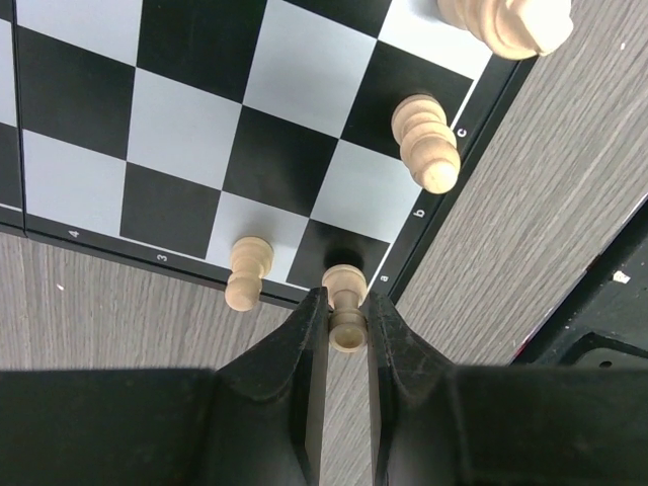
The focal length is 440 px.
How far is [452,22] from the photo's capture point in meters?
0.116

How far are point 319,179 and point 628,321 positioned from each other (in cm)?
16.9

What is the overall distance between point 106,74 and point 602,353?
0.785 ft

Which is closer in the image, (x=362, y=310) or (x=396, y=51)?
(x=396, y=51)

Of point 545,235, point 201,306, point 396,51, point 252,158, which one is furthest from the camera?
point 201,306

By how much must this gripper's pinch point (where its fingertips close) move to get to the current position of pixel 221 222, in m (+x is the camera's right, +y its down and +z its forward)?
(-0.044, -0.026, 0.011)

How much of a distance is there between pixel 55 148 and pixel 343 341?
11.2cm

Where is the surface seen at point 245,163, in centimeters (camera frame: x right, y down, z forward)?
(-2.6, -2.6, 14.7)

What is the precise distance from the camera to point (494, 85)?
12.9 centimetres

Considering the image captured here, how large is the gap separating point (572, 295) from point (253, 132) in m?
0.164

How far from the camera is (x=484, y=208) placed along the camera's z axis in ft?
0.561

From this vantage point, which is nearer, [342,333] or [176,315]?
[342,333]

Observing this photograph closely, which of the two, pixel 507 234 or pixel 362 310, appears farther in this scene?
pixel 507 234

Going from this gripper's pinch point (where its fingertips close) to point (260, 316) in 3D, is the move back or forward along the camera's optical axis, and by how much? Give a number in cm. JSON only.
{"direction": "forward", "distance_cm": 5.8}

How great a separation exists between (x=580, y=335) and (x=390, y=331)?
0.157 m

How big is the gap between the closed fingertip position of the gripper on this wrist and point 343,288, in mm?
4

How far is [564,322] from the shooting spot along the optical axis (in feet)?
0.671

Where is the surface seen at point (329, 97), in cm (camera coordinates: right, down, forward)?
(0.2, -4.4, 13.3)

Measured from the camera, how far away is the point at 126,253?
0.561 feet

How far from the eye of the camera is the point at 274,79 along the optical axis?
0.131 meters

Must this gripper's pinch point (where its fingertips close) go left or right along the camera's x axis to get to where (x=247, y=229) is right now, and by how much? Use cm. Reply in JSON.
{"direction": "left", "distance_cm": 3.4}

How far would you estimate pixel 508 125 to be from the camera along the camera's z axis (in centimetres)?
15.2

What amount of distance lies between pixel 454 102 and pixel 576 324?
0.450 feet

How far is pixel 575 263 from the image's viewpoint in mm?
185

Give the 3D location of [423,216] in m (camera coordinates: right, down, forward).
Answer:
(0.036, -0.010, 0.156)

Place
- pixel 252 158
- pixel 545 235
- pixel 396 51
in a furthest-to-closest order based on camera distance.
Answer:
pixel 545 235
pixel 252 158
pixel 396 51

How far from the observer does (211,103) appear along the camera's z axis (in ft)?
0.446
